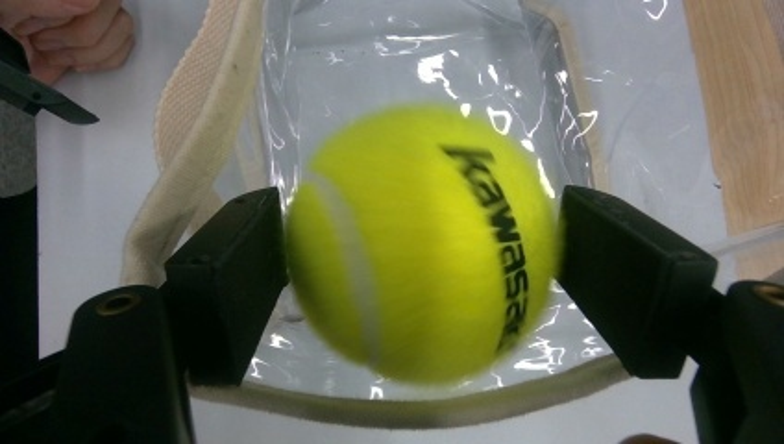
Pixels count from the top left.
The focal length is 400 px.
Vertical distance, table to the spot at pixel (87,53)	36 millimeters
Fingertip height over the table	175 millimeters
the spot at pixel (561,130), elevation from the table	0 millimeters
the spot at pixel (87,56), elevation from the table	34 millimeters
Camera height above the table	287 millimeters
